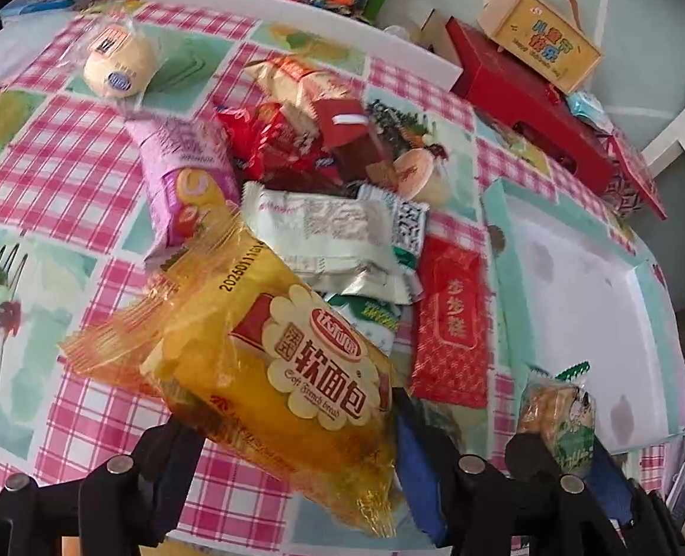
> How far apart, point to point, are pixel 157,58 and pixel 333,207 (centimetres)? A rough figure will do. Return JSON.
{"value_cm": 18}
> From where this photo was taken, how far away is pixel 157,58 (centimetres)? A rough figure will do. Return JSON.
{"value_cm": 21}
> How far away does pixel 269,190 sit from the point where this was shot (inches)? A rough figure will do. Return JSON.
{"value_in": 8}
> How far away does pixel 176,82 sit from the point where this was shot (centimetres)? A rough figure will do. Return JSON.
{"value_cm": 25}
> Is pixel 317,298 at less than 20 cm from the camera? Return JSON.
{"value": true}
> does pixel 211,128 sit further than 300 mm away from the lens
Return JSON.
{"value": false}
